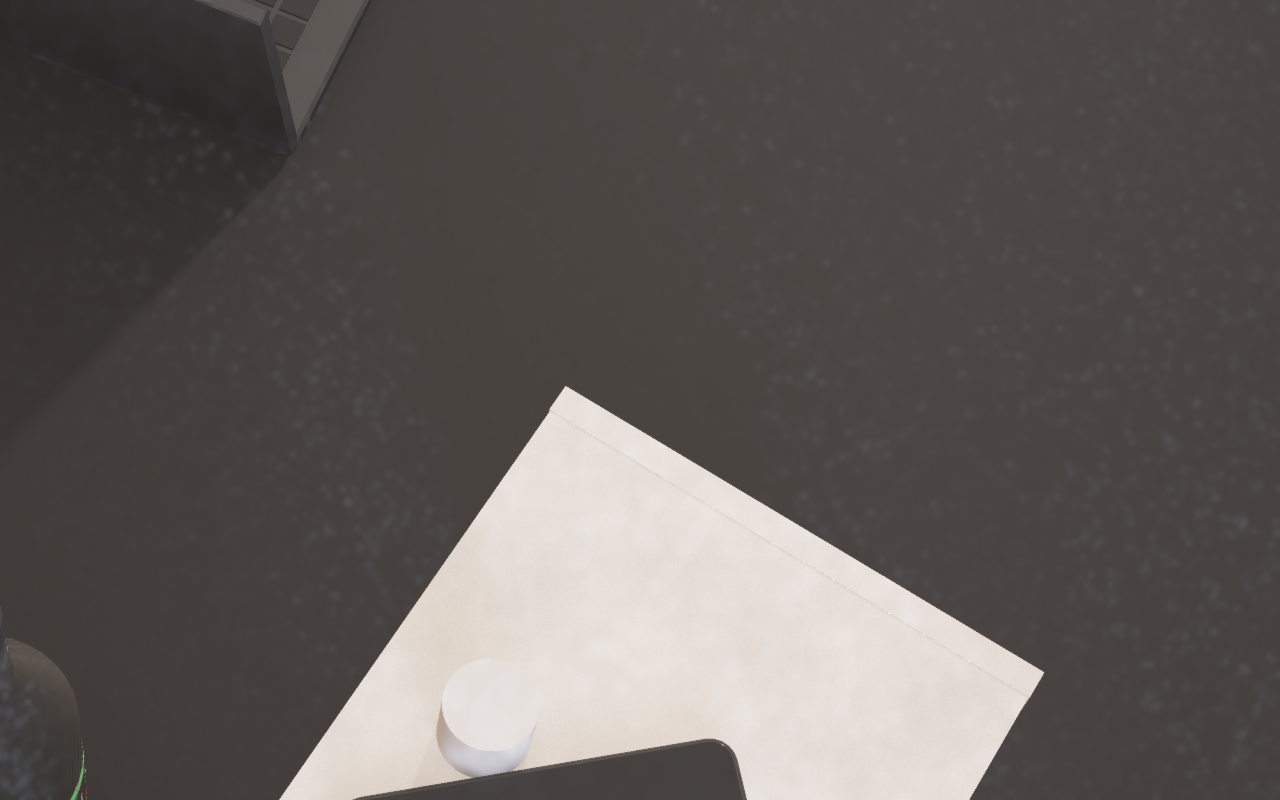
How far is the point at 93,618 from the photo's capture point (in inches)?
56.09

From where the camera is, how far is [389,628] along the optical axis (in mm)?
1441

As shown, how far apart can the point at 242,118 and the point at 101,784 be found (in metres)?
0.33

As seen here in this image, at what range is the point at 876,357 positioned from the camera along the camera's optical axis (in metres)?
1.53

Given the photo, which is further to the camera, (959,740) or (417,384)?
(417,384)

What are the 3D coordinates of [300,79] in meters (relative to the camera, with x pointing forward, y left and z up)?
(1.548, 0.169, 0.160)

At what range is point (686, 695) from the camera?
45.74 inches

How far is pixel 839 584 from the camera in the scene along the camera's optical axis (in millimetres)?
1189

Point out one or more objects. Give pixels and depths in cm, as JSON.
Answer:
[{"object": "cap", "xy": [487, 718], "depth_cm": 111.5}]

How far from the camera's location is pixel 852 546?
1488 millimetres

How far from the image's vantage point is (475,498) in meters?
1.48

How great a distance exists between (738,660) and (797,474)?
33.9 cm

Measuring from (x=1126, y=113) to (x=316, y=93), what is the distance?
42.0 cm

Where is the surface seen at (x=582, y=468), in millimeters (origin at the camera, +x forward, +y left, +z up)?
(1197, 22, -26)

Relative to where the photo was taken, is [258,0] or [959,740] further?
[258,0]

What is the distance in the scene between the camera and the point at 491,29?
158.8cm

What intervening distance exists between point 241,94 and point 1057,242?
42.0 centimetres

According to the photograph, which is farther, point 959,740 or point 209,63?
point 209,63
